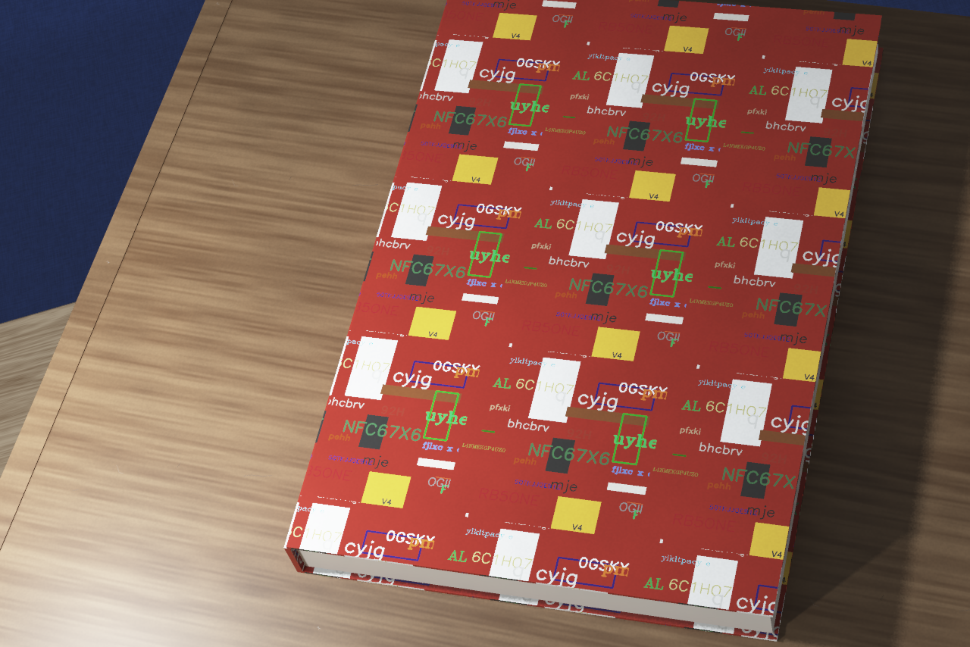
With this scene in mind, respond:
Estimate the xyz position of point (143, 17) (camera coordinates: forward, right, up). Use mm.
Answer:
(2602, -387, 348)

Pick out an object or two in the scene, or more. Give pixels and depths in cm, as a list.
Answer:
- book (599, 312): 72.5 cm

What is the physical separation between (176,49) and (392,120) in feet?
5.932

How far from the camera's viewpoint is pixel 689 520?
68.2 centimetres

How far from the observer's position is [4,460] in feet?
4.102

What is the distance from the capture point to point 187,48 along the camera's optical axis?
0.836 m

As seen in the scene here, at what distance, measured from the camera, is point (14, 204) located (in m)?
2.493

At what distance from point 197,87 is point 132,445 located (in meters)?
0.146

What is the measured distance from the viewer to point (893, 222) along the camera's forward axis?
746 millimetres

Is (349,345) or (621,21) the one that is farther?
(621,21)

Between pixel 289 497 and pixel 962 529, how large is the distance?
210 millimetres

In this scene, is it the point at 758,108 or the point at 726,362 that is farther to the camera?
the point at 758,108

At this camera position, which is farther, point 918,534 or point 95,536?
point 95,536

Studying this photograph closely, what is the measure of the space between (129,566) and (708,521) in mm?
186

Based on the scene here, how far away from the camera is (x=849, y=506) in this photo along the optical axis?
696mm

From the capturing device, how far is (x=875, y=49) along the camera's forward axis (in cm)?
76.0

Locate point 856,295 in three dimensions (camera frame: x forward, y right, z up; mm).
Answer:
(734, 119, 9)

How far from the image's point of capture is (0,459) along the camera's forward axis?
1.251m
